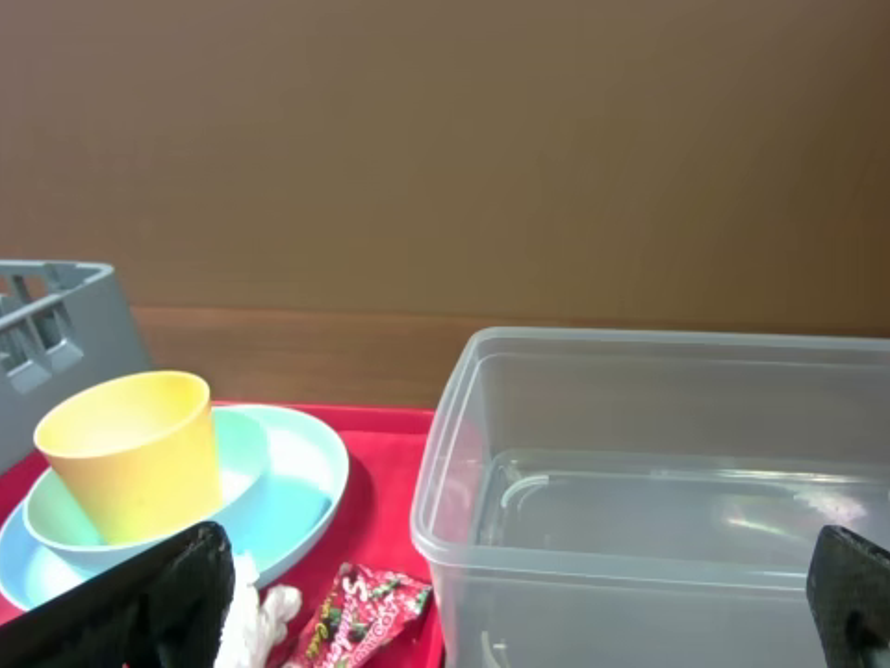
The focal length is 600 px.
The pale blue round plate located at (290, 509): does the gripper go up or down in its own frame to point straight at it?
down
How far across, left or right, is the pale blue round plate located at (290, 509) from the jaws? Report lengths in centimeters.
left by 13.9 centimeters
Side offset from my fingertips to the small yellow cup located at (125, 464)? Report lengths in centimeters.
left by 18.9 centimeters
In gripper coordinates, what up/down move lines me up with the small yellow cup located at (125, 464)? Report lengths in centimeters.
down by 10.4 centimeters
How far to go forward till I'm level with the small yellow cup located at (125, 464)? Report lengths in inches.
6.2 inches
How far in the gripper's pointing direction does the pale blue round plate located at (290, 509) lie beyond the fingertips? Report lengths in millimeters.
209 millimeters
